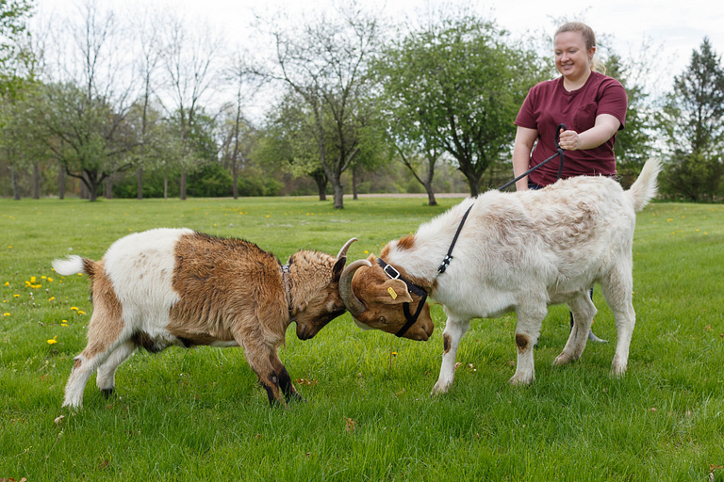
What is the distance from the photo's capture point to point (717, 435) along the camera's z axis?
2.89m

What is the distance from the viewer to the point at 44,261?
33.2ft

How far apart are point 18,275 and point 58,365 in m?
5.56

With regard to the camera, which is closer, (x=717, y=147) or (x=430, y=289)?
(x=430, y=289)

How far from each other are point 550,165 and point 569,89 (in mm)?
708

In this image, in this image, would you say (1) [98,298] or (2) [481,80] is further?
(2) [481,80]

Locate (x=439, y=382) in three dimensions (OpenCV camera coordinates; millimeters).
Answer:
(641, 1169, 3871)

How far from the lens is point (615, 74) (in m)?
31.0

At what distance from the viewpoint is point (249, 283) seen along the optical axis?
11.8 feet

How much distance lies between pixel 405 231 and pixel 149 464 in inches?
538

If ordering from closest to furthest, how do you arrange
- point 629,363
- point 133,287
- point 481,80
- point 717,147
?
point 133,287, point 629,363, point 481,80, point 717,147

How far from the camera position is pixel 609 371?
4.20 meters

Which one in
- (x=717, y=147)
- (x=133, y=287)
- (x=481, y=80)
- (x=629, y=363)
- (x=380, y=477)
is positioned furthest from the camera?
(x=717, y=147)

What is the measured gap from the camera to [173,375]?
14.0ft

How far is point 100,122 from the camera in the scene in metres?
42.4

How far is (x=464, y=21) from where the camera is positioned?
28.8m

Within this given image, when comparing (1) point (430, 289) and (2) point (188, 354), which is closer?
(1) point (430, 289)

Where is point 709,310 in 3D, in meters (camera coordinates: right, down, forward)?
(4.30, 0.86, 5.81)

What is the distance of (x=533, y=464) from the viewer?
8.57ft

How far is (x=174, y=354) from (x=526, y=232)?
3.58 metres

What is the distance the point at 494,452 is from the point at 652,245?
11632 millimetres

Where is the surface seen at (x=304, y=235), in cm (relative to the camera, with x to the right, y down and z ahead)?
(-185, -17, 1501)

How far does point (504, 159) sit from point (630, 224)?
105 feet
